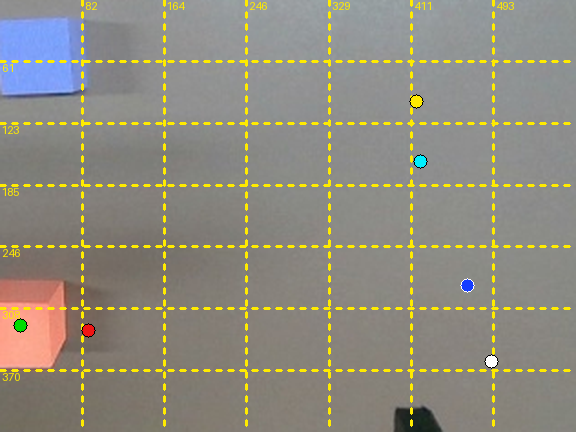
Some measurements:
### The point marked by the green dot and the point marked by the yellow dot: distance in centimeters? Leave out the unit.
40

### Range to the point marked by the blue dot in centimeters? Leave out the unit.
69

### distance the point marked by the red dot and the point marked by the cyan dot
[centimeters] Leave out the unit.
35

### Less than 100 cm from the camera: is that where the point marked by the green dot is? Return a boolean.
true

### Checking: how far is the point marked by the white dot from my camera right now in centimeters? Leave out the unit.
71

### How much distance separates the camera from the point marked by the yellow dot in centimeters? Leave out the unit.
64

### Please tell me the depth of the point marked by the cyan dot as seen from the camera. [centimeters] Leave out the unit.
65

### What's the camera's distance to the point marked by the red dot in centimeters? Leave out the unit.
68

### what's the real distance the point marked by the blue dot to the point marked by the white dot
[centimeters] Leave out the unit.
8

